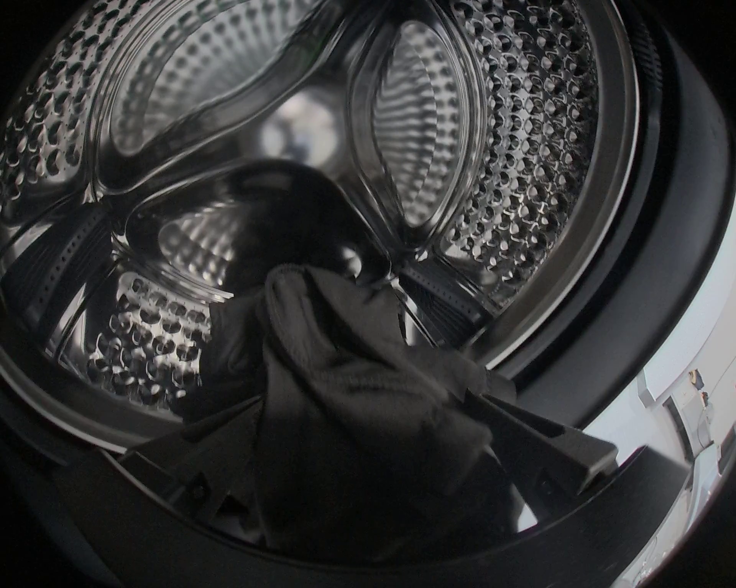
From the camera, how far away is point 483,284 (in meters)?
0.25

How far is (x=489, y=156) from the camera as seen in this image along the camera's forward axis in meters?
0.22

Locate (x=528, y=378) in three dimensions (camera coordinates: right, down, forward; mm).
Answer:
(111, 59, 108)

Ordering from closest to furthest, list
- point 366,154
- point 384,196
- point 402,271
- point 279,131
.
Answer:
point 279,131 < point 366,154 < point 384,196 < point 402,271

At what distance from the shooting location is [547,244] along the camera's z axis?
0.18m

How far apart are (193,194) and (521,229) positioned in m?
0.39

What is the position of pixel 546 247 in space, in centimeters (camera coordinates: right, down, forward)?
(21.5, -5.6, 18.5)

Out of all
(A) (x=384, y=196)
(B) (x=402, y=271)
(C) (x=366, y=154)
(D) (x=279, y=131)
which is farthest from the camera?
(B) (x=402, y=271)

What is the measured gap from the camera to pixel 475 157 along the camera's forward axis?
243 mm

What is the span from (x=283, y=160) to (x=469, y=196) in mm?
269

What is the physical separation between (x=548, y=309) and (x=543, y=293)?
13 millimetres

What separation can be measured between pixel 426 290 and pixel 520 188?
0.621 feet

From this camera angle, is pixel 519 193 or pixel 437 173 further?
pixel 437 173

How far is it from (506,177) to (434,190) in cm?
11.1

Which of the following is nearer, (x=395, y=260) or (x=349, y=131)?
(x=349, y=131)

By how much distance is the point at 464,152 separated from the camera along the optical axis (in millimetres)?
250

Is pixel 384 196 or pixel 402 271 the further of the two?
pixel 402 271

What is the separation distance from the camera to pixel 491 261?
0.823ft

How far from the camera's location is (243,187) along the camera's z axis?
0.17 metres

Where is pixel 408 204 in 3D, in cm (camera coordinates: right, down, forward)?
(6.2, -13.4, 28.0)

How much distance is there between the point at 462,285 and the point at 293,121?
275 mm

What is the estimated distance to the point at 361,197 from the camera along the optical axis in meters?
0.23

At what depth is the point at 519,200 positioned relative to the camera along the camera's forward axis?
0.20m
